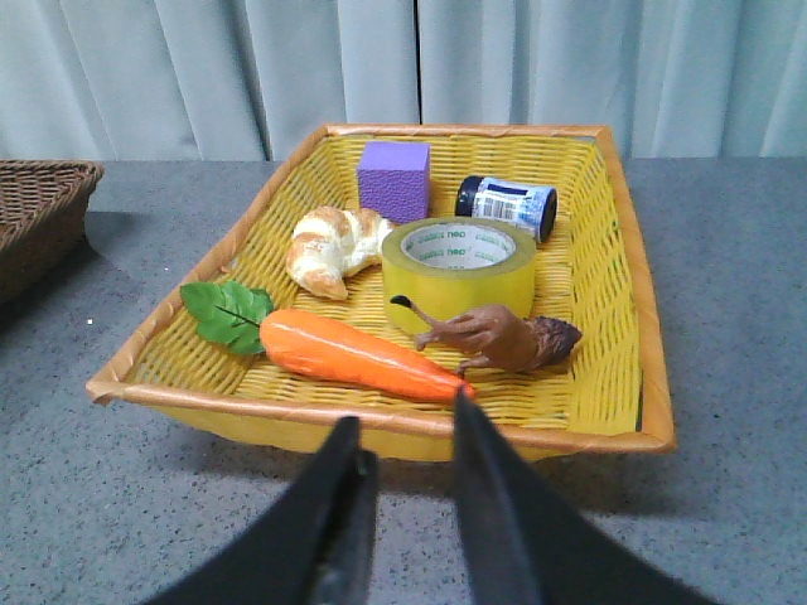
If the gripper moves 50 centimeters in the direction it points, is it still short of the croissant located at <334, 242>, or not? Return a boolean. false
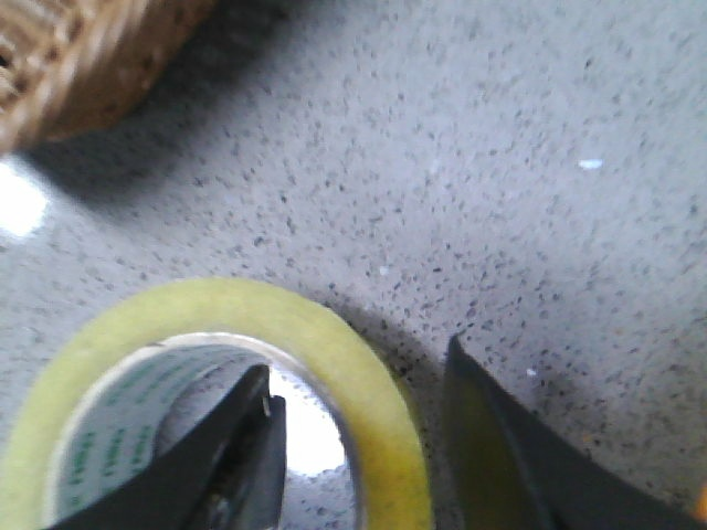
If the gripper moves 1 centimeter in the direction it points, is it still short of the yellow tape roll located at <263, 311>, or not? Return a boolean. true
